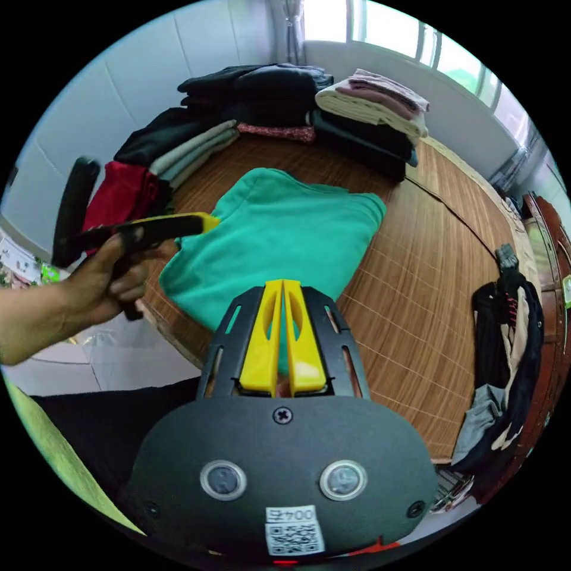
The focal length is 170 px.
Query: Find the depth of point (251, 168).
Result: Roughly 404 mm.
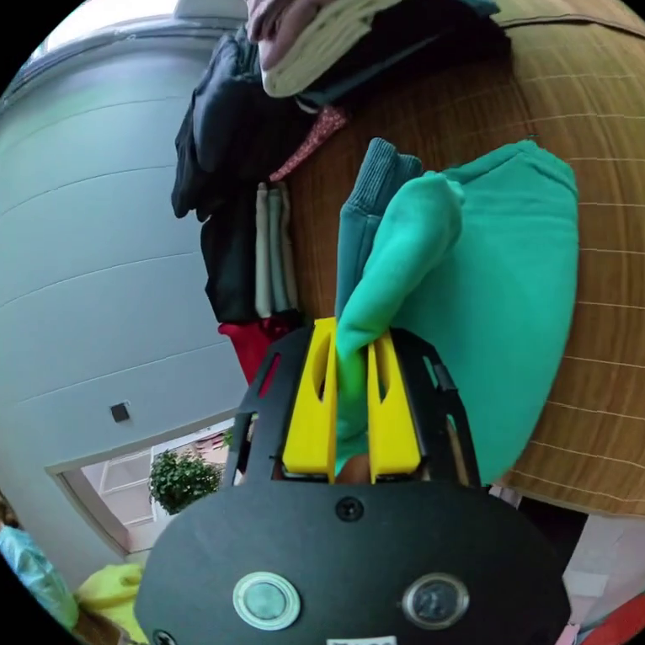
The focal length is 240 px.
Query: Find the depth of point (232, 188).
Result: Roughly 558 mm.
